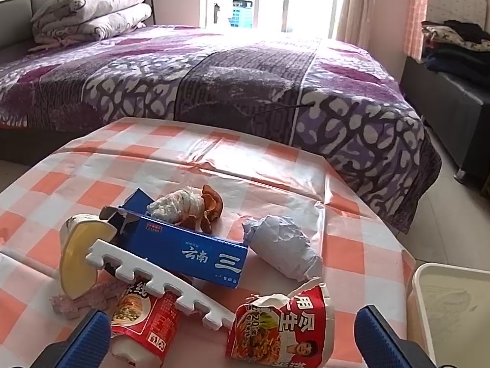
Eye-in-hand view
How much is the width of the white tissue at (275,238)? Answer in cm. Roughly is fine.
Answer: ~5 cm
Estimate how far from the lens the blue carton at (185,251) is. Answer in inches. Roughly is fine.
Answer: ~10 in
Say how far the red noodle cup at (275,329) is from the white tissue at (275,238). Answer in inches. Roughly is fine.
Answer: ~4 in
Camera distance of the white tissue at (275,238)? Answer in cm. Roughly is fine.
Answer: ~29 cm
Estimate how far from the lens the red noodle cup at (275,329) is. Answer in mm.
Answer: ~225 mm
